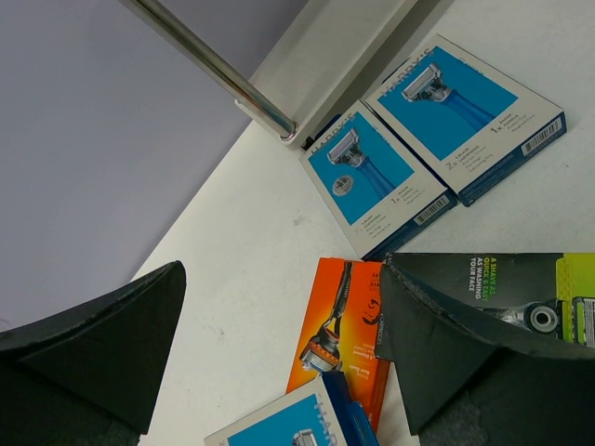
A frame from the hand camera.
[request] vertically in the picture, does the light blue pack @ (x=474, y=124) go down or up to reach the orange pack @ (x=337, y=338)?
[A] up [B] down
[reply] [B] down
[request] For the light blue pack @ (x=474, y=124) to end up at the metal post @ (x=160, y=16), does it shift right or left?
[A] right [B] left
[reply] [B] left
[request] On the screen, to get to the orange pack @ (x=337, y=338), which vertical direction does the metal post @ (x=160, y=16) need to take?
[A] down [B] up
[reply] [A] down
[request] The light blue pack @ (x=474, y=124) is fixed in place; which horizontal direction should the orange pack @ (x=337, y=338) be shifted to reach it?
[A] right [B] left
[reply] [A] right
